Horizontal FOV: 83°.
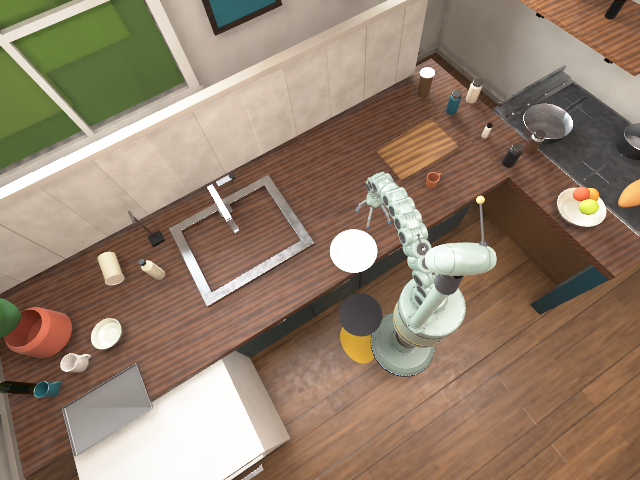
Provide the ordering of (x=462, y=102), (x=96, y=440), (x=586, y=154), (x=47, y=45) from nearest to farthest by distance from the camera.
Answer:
1. (x=96, y=440)
2. (x=47, y=45)
3. (x=586, y=154)
4. (x=462, y=102)

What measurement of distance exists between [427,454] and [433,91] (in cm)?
256.0

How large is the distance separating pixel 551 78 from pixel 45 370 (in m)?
3.73

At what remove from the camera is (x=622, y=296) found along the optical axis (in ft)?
9.22

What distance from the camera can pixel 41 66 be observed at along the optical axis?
2139 mm

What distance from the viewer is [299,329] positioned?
9.520 ft

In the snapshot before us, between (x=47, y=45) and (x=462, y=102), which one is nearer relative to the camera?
(x=47, y=45)

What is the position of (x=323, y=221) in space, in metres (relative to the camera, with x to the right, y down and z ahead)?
(0.022, -0.116, 2.257)

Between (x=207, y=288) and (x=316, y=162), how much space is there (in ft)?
3.56

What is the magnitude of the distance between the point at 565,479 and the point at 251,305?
2.33m

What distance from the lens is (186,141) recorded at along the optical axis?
2055 millimetres

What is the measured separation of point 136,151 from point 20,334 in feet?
3.98

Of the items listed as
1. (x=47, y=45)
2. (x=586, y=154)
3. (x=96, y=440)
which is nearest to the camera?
(x=96, y=440)

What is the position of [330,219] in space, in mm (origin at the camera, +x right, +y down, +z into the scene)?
(66, -128, 2259)

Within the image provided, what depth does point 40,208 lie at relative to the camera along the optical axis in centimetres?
188.6

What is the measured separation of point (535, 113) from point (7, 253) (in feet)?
11.03

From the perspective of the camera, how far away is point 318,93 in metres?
2.32

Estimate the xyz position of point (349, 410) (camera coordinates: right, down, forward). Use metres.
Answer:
(0.214, 1.239, 2.625)

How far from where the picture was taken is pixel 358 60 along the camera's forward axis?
7.492ft

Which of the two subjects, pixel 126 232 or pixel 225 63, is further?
pixel 225 63

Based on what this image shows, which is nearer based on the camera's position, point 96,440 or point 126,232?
point 96,440

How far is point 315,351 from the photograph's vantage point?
9.251ft

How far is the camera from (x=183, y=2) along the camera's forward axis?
239.9 cm
